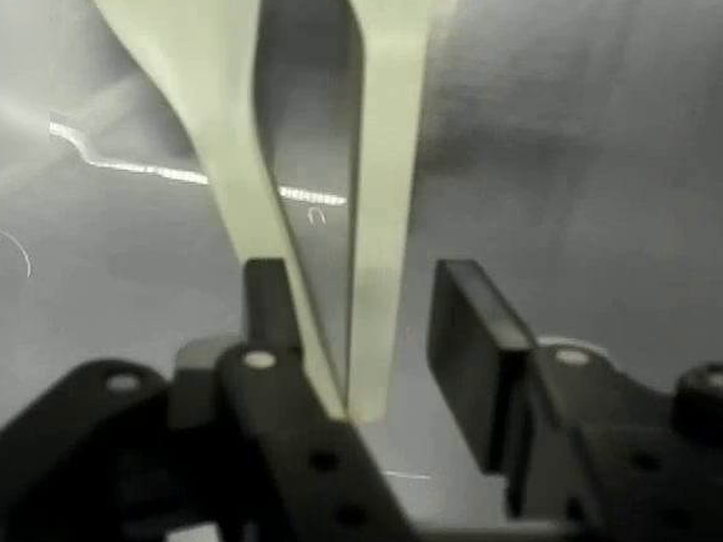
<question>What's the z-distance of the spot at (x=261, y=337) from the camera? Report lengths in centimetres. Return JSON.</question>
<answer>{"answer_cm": 13.7}</answer>
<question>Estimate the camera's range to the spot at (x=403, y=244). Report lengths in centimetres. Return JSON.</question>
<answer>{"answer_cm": 20.3}</answer>
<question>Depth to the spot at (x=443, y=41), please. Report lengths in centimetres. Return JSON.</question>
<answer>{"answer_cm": 19.2}</answer>
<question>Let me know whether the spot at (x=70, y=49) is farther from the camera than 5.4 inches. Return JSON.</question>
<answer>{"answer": true}</answer>
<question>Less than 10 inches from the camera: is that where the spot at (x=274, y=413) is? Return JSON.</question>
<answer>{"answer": true}</answer>
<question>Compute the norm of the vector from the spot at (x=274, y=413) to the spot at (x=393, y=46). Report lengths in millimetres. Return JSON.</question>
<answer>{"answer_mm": 95}</answer>
